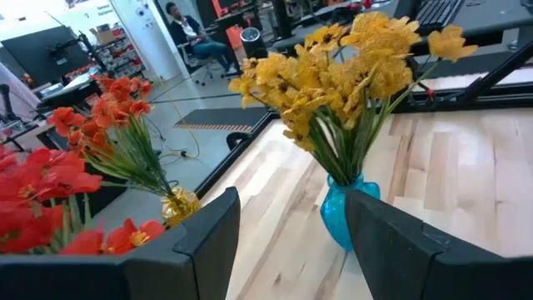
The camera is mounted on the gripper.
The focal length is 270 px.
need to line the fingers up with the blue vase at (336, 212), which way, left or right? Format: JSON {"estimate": "right"}
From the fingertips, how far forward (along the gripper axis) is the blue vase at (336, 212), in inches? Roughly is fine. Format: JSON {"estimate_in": 8}
